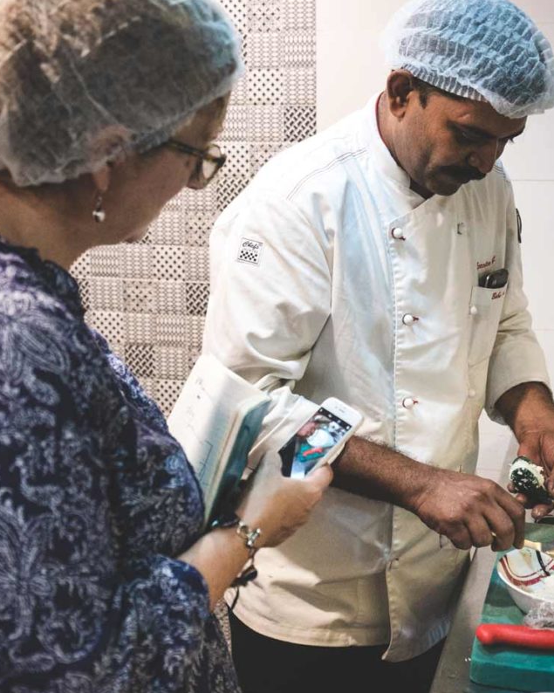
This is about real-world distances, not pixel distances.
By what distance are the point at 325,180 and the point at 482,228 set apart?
344mm

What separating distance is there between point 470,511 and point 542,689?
0.26 metres

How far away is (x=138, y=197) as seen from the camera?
36.6 inches

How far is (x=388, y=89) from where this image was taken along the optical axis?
1559mm

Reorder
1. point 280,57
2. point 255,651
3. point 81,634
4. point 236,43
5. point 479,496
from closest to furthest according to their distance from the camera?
point 81,634 < point 236,43 < point 479,496 < point 255,651 < point 280,57

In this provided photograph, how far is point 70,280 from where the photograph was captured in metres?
0.92

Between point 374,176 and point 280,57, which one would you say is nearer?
point 374,176

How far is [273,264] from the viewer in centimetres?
150

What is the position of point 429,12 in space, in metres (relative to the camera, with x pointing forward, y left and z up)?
(1.54, -0.24, 0.53)

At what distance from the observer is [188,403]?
114 centimetres

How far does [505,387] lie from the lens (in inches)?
71.5

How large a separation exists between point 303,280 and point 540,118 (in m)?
1.05

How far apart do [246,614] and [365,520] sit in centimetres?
29

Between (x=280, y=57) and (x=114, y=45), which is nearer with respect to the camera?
(x=114, y=45)

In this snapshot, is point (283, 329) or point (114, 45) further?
point (283, 329)

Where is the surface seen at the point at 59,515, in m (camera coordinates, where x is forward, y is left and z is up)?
(0.78, 0.18, -0.14)

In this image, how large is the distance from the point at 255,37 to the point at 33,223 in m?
1.66

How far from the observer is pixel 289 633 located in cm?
163

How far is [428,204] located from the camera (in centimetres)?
162

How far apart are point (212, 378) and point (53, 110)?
0.38 meters

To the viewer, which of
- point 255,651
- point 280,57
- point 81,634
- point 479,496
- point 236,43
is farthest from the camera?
point 280,57

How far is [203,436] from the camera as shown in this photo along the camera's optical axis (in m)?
1.07

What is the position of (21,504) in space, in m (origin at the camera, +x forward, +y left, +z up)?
(0.76, 0.20, -0.13)
